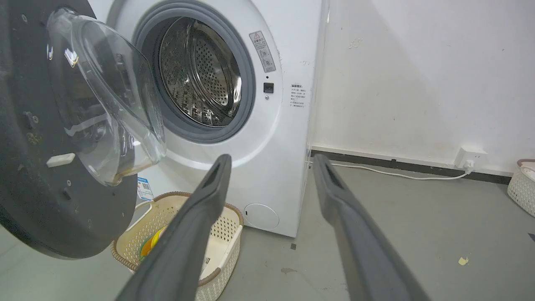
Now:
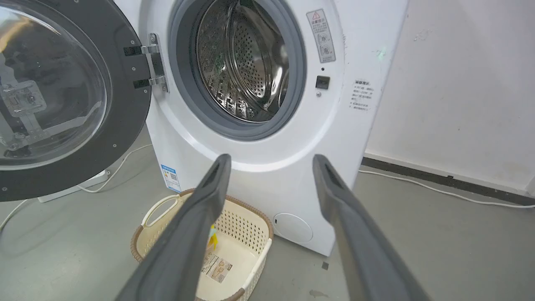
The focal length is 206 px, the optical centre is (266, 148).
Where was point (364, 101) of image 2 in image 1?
[300, 100]
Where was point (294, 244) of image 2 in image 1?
[265, 233]
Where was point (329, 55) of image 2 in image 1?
[270, 66]
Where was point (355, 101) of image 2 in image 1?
[294, 101]
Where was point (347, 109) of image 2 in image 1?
[288, 108]
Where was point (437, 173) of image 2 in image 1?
[383, 158]
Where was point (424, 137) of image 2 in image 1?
[369, 129]
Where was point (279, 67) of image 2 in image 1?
[238, 77]
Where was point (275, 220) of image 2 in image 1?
[245, 212]
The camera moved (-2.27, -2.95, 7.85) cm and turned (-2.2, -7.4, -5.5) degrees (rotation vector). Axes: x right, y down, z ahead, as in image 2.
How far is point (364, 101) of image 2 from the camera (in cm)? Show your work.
In image 1: (300, 100)
Lens distortion: small
With the camera's turn undone = (300, 100) rotated by (2.2, 7.4, 5.5) degrees = (334, 95)
Shift in x = 334 - 364 = -30 px
Pixels from centre = 334 - 266 = 68 px
Depth = (focal length × move right - pixels from centre × move ahead) / shift = (206 × (-2.27) - 68 × 7.85) / (-30) = (-467.62 - 533.8) / (-30) = -1001.42 / (-30) = 33.4 cm
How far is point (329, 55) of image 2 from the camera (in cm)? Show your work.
In image 1: (270, 66)
Lens distortion: small
With the camera's turn undone = (270, 66) rotated by (2.2, 7.4, 5.5) degrees = (306, 58)
Shift in x = 306 - 329 = -23 px
Pixels from centre = 306 - 266 = 40 px
Depth = (focal length × move right - pixels from centre × move ahead) / shift = (206 × (-2.27) - 40 × 7.85) / (-23) = (-467.62 - 314) / (-23) = -781.62 / (-23) = 34.0 cm
